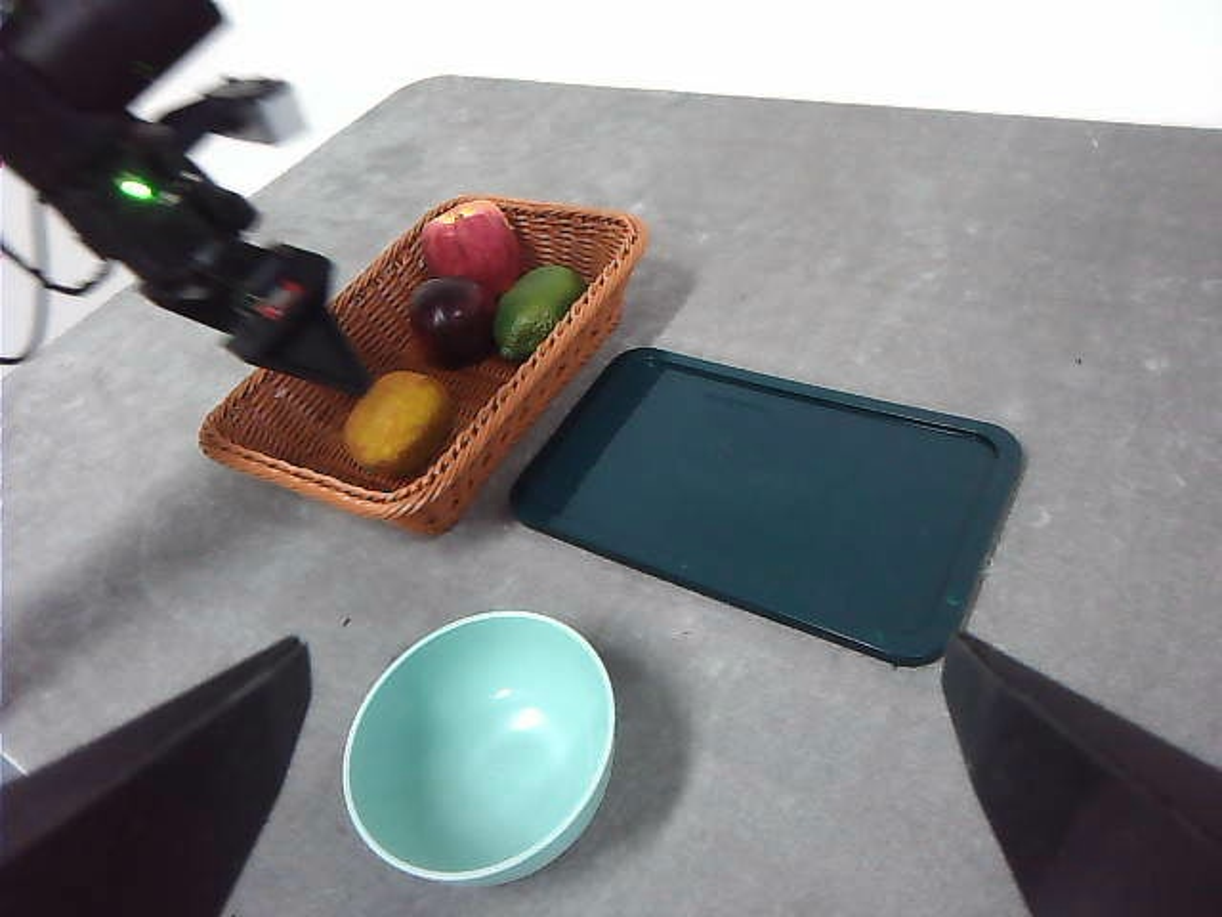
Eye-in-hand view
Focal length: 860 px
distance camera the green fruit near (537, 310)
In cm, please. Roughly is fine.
57 centimetres
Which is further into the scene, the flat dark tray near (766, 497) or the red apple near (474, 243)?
The red apple
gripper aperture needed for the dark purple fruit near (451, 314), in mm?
54 millimetres
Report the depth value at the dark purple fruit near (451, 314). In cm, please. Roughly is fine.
58 centimetres
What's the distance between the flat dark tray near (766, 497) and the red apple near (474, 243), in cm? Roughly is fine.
28 centimetres
